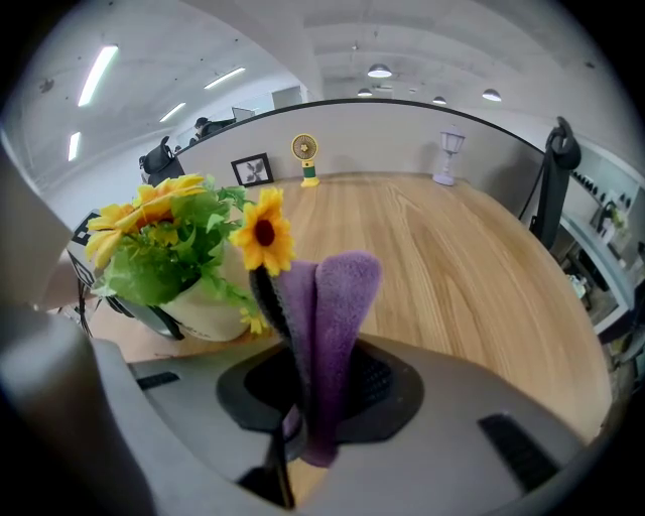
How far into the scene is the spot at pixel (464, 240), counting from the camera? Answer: 20.6 centimeters
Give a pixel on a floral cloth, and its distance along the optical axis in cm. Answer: Not in view
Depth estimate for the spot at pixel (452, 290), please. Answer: 14.9 centimeters
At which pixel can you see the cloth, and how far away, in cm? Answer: (338, 302), 7.4 centimeters
